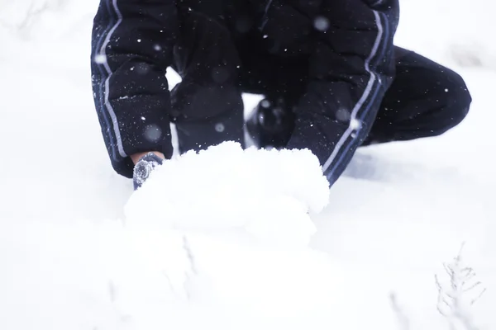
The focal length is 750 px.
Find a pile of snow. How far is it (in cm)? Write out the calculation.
Location: (235, 193)
Edges: (132, 196), (327, 191)
Size in the image = sqrt((327 - 132)^2 + (196 - 191)^2) = 195 px
Real size ≈ 35.2 cm
Depth = focal length * real size / size in the image = 750 * 35.2 / 195 = 135.4 cm
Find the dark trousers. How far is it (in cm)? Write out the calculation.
Location: (286, 81)
Edges: (174, 68), (469, 103)
Size in the image = sqrt((469 - 174)^2 + (103 - 68)^2) = 297 px
Real size ≈ 71.2 cm
Depth = focal length * real size / size in the image = 750 * 71.2 / 297 = 179.8 cm
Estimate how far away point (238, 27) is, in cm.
176.6
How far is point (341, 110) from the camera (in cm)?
158.7
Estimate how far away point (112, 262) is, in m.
1.19
